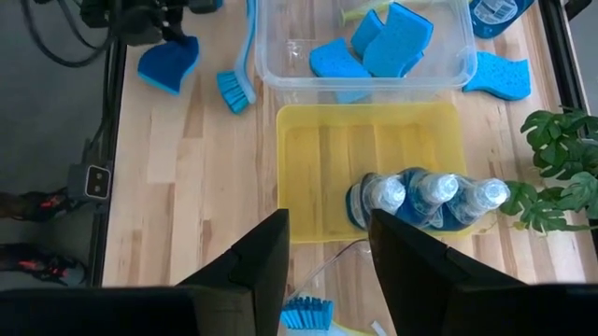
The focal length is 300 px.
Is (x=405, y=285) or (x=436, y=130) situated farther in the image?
(x=436, y=130)

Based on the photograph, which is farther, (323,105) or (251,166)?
(251,166)

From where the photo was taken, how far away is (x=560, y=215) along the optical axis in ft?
1.26

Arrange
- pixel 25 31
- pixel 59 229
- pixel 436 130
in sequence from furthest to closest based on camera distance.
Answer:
pixel 25 31, pixel 59 229, pixel 436 130

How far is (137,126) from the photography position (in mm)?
473

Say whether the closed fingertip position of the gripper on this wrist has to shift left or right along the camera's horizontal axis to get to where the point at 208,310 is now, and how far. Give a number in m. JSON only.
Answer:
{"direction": "left", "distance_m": 0.023}

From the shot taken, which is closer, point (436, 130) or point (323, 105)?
point (323, 105)

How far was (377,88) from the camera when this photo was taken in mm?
341

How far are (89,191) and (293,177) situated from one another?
0.28m

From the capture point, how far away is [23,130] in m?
1.33

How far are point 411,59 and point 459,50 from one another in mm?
79

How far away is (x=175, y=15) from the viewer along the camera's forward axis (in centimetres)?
41.6

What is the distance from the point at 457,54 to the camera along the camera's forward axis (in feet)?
1.19

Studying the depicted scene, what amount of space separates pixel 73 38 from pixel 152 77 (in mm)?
1377

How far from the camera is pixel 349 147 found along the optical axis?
47.4 centimetres

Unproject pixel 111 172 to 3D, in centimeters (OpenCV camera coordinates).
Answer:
(-28.9, 0.6, 44.9)

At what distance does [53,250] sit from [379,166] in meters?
1.37

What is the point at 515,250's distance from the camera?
44.4 centimetres

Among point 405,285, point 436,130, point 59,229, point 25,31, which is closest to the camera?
point 405,285

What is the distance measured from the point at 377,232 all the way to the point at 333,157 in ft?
1.24

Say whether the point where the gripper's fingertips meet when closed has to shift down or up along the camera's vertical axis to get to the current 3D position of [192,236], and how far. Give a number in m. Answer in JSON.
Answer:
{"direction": "down", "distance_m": 0.081}

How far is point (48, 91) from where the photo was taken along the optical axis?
4.485 ft

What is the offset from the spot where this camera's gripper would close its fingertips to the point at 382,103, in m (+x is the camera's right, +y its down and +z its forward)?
(0.098, -0.109, 0.314)

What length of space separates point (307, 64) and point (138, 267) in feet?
1.32

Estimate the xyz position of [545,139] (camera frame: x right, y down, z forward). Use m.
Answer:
(0.313, -0.037, 0.391)

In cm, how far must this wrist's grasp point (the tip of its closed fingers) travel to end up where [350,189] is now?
32.8

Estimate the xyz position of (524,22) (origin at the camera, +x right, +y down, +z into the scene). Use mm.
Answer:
(387, -256, 528)
